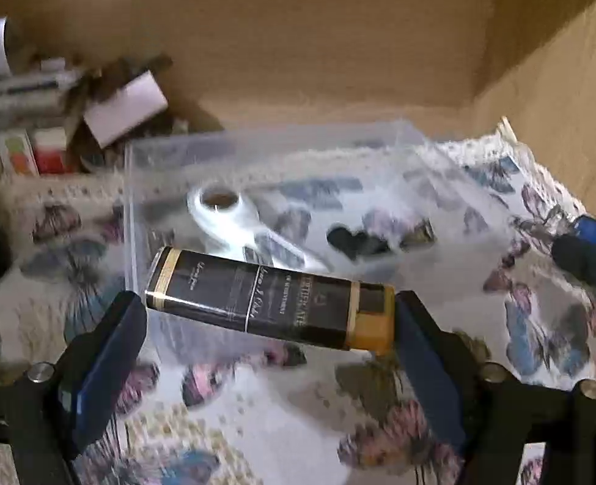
For this image, is the camera closer to the surface at column 310, row 35 or not, when compared with the tube near column 268, row 305?
Answer: no
Say how far the bin near column 268, row 158 is from the surface at column 310, row 35. Report lengths in inches. No need to be exact.
Answer: Just about 6 inches.
Out of the bin near column 268, row 158 and the surface at column 124, row 136, which is closer in?
Answer: the surface at column 124, row 136
Next: the surface at column 69, row 260 or the surface at column 378, row 164, which is closer to the camera?
Answer: It's the surface at column 69, row 260.
Quick one: depth of the surface at column 29, row 342? Report lengths in inches. No need to be exact.
Answer: Close to 8 inches.
What depth does the camera see the surface at column 261, row 229 at? Report lengths in inches. No need to be exact.
Answer: 11 inches, roughly.
